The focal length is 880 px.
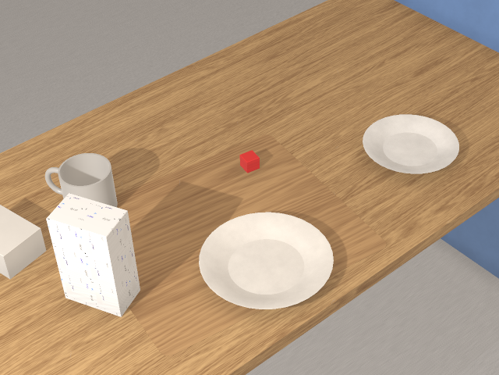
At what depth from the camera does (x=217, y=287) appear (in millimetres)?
1368

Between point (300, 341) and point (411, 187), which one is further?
point (300, 341)

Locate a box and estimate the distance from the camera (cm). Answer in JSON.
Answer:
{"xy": [94, 253], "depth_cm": 127.3}

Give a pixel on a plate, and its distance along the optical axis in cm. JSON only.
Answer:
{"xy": [411, 144], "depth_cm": 164.4}

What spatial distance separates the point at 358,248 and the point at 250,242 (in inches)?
7.00

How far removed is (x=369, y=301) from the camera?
85.02 inches

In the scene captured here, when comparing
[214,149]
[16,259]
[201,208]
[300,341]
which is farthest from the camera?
[300,341]

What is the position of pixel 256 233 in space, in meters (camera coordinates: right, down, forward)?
(0.011, 0.076, 1.469)

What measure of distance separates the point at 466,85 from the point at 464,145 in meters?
0.199

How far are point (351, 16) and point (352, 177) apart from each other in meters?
0.563

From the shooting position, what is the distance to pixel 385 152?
1.627m

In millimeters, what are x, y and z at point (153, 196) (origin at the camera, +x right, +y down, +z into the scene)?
(-171, 16, 1558)

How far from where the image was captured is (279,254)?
1.437 metres

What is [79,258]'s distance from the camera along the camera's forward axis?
1.297 metres

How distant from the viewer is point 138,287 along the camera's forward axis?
1380 mm

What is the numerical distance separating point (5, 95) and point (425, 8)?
1.486m

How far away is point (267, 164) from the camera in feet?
5.303

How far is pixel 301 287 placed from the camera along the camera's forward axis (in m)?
1.375

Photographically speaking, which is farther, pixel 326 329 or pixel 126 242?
pixel 326 329
